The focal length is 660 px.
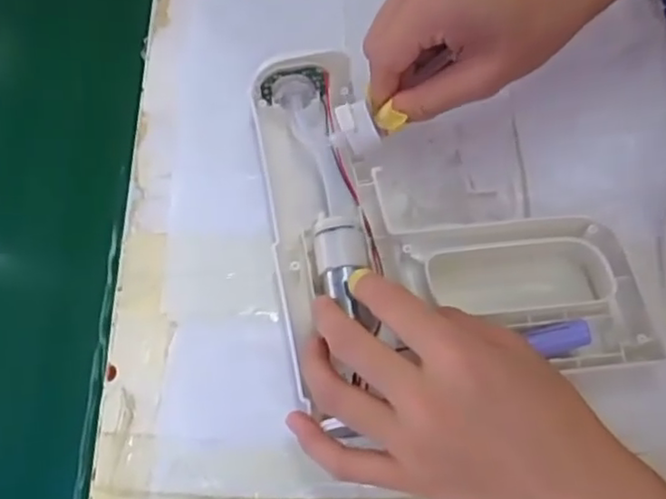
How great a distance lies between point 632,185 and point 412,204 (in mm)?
134

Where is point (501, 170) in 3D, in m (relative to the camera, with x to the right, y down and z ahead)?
(0.101, -0.047, 0.399)

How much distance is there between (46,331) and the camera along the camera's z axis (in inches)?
16.82

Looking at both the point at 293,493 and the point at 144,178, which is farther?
the point at 144,178

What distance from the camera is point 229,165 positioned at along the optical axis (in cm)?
39.7

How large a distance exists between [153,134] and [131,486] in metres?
0.208

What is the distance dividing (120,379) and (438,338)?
0.588 ft

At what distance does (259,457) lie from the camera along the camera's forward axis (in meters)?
0.329

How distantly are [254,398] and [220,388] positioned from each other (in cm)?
1.8

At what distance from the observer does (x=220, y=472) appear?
1.067 feet

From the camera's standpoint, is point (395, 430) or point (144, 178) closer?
point (395, 430)

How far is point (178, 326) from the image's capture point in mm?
354

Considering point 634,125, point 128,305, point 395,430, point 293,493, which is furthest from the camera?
point 634,125

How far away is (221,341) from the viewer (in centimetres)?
35.2

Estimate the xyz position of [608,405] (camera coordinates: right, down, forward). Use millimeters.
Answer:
(144, 82, 343)

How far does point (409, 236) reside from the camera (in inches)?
13.88

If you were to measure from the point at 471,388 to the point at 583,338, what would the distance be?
0.341 feet

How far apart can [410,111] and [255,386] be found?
0.536 ft

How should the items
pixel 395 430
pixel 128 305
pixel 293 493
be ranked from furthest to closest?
pixel 128 305 → pixel 293 493 → pixel 395 430

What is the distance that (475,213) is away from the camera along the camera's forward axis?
1.263ft

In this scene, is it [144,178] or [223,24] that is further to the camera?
[223,24]

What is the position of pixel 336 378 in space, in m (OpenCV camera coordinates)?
(0.002, 0.057, 0.288)

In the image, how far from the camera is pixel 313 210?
0.397m
